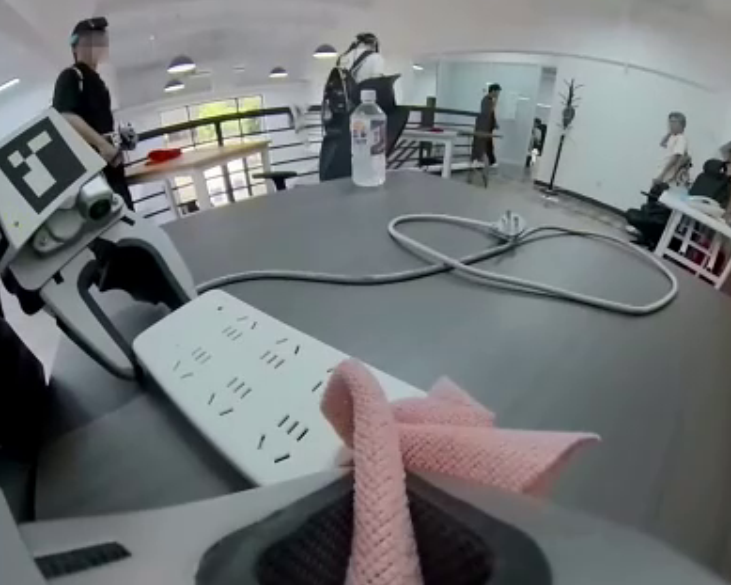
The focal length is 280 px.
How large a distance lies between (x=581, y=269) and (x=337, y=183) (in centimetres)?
55.6

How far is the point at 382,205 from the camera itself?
0.508 metres

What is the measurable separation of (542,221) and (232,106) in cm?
591.0

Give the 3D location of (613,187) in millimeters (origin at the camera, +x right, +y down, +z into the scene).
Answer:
(3789, -1749, 3384)

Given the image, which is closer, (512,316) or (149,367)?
(149,367)

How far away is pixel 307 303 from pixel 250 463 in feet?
0.540

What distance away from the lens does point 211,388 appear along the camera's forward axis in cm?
14.6

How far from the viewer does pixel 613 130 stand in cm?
308.2

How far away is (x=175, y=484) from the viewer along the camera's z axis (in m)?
0.122

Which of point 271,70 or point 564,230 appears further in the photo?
point 271,70

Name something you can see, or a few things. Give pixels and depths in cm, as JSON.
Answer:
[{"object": "cloth", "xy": [386, 469], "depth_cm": 7.8}]

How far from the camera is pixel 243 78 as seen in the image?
4324mm

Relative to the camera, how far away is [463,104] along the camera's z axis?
4984mm

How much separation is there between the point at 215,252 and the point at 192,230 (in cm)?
14.6

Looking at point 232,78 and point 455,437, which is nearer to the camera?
point 455,437

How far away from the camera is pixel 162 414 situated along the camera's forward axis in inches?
6.31

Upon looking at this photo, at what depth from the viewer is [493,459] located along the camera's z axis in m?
0.093

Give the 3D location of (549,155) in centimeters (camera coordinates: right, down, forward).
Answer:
(308.4, -242.6, 407.9)
